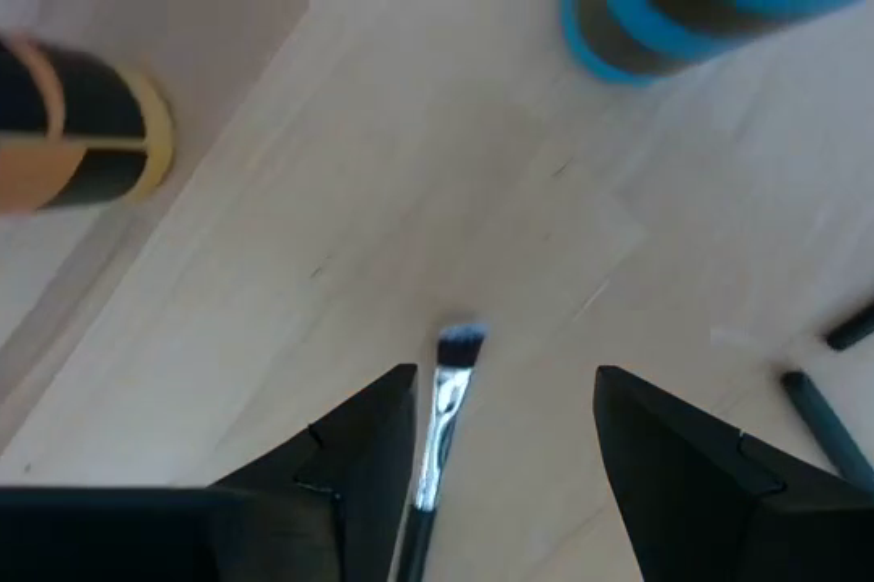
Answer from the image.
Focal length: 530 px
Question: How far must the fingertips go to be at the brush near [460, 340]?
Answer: 3 centimetres

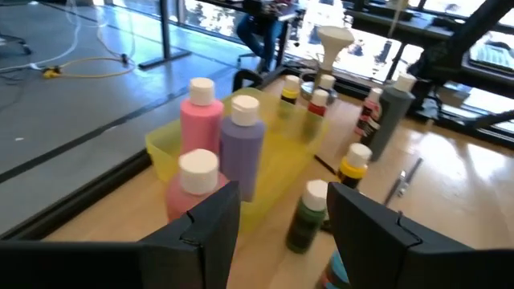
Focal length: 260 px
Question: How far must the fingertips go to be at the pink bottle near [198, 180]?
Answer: 9 centimetres

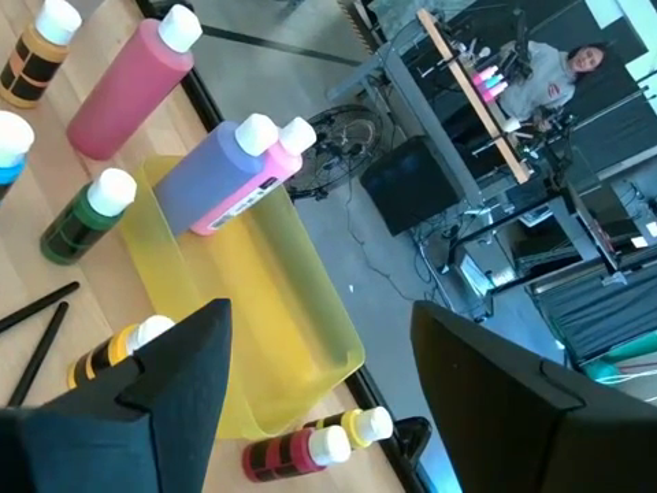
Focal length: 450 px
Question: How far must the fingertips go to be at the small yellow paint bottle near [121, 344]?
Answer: 21 centimetres

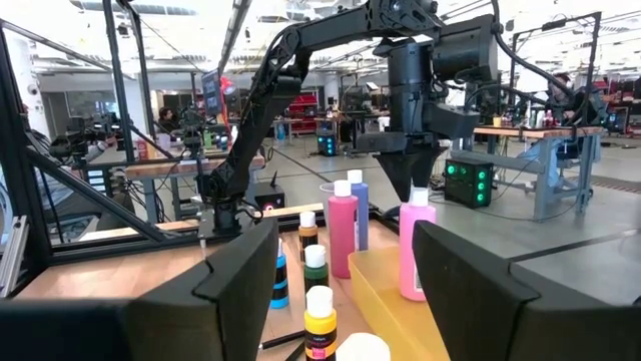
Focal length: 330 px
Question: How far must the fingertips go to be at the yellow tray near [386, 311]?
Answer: 28 centimetres

